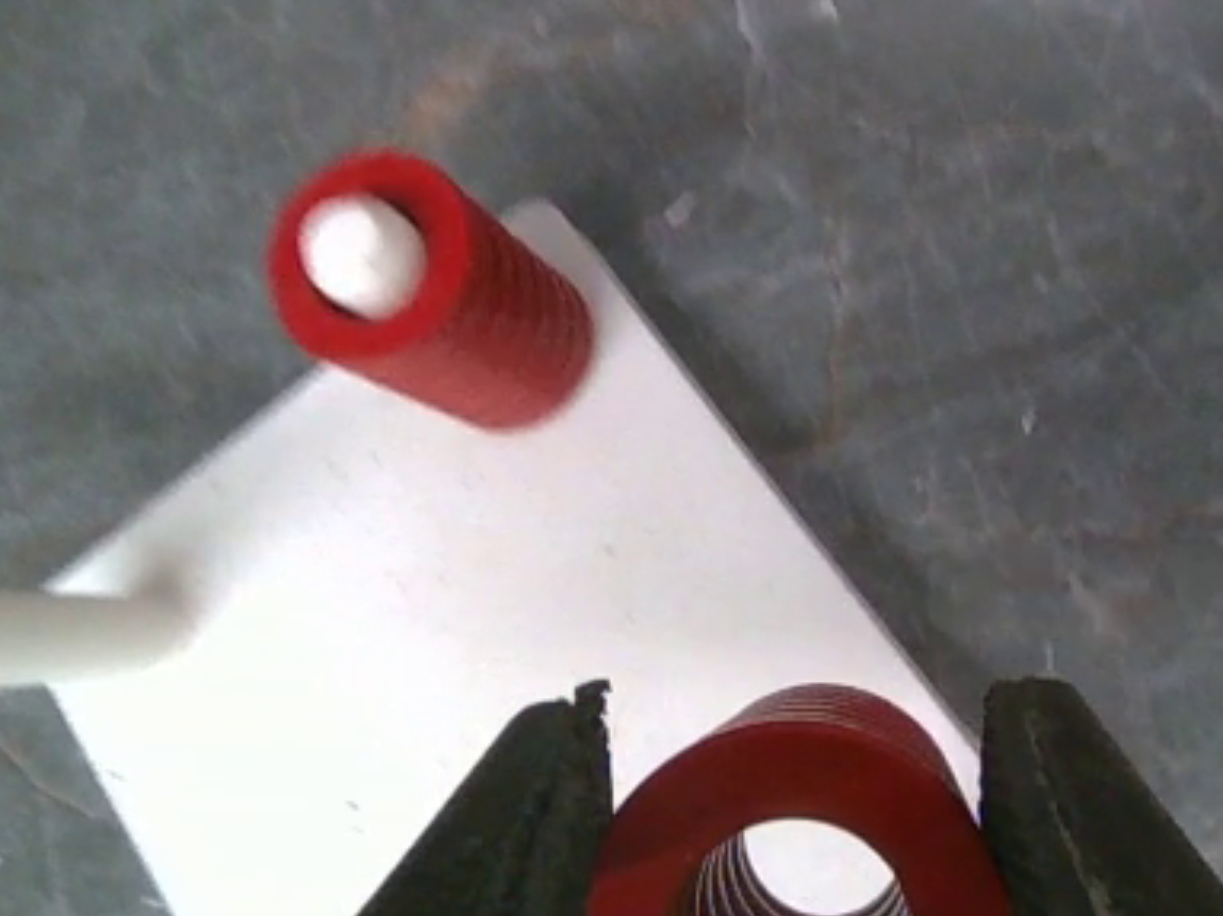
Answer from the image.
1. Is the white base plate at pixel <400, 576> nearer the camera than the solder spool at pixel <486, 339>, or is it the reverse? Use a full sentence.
Comparing the white base plate at pixel <400, 576> with the solder spool at pixel <486, 339>, the nearer to the camera is the solder spool.
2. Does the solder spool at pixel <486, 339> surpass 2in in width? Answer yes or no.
No.
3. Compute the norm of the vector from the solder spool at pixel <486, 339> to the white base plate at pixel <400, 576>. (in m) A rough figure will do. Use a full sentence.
distance from the solder spool at pixel <486, 339> to the white base plate at pixel <400, 576> is roughly 0.06m
